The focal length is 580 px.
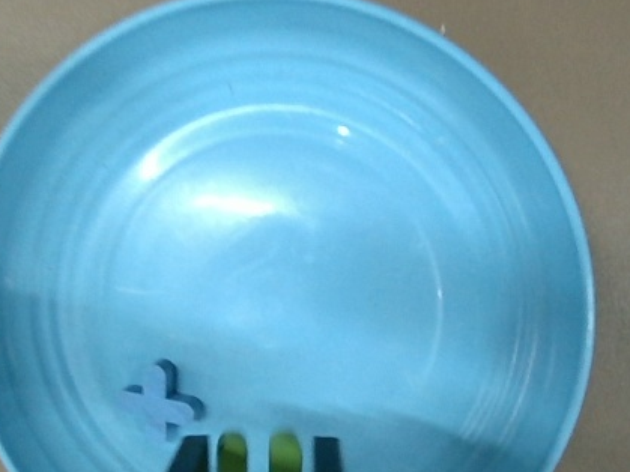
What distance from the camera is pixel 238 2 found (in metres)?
0.178

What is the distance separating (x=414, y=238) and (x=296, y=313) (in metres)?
0.047

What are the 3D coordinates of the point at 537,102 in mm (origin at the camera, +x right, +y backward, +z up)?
(73, -196, 43)

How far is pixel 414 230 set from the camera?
0.194 meters

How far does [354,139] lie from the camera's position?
19.4 centimetres

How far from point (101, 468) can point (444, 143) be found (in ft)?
0.531

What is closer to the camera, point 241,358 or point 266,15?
point 266,15

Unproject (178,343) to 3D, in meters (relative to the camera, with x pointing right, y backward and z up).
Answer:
(-0.048, -0.203, -0.038)

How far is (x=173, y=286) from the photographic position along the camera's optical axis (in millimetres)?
202

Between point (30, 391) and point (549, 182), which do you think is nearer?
point (549, 182)

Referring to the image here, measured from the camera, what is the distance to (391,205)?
19.5 centimetres

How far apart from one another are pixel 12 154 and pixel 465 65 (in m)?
0.143

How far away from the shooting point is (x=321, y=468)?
0.138 metres

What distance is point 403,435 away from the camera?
19.6cm

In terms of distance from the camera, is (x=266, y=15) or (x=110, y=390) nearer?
(x=266, y=15)

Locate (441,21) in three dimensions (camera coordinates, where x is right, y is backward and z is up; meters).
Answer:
(0.041, -0.198, 0.070)

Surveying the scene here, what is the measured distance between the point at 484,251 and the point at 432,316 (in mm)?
27

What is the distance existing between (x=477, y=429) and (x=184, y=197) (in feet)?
0.411

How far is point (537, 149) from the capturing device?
170 mm

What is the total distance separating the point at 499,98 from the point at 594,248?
6.5 cm

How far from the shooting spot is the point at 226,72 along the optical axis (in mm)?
191
